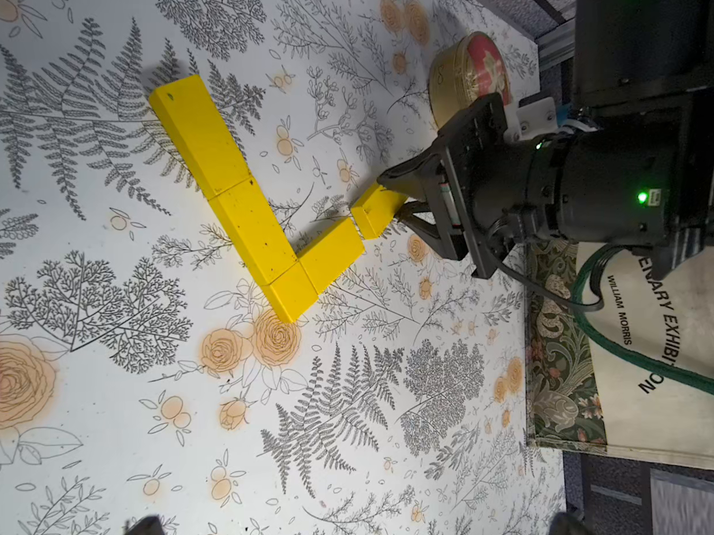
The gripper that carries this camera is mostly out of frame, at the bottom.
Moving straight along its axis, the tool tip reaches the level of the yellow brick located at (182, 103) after 0.185 metres.
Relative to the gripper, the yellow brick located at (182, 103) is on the left.
